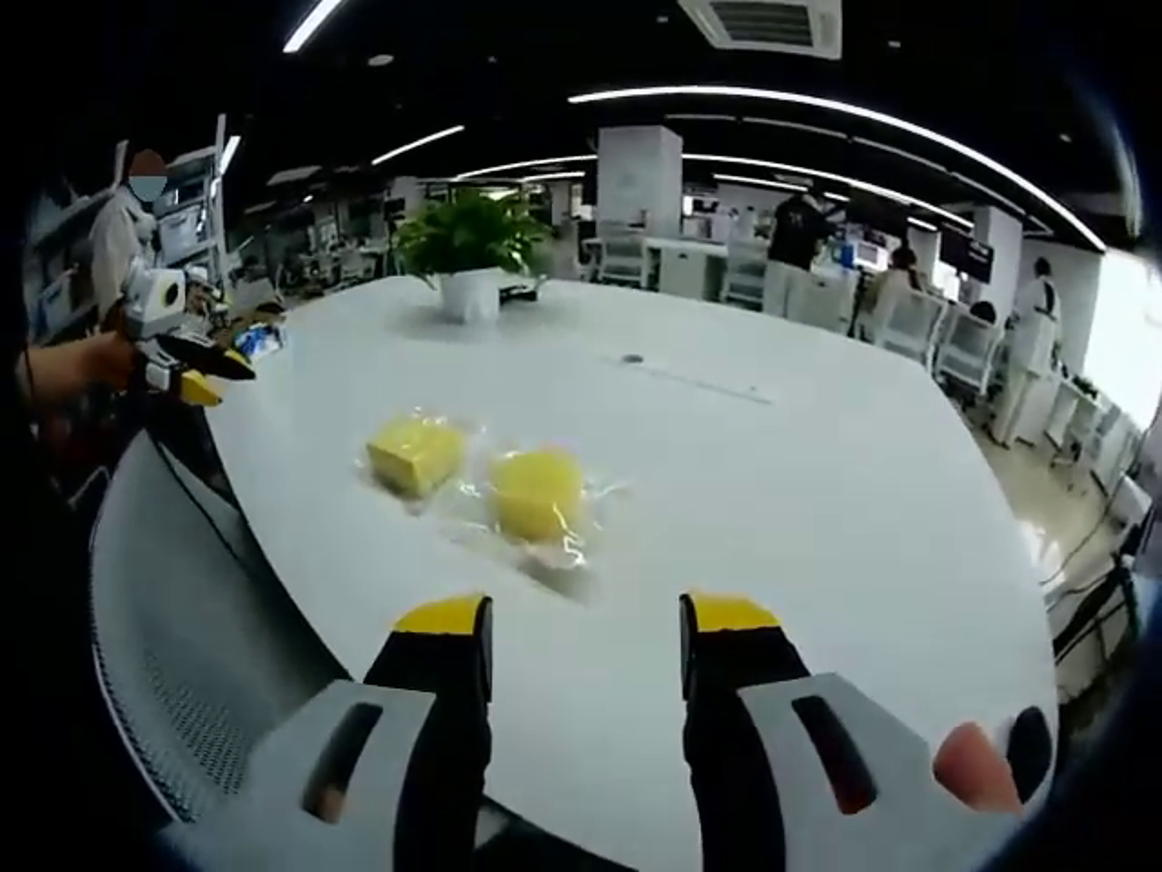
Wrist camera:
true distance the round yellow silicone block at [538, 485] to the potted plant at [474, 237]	66 cm.
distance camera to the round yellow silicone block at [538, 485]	31 cm.
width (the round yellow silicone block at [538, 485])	7 cm.
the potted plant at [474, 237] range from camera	73 cm.
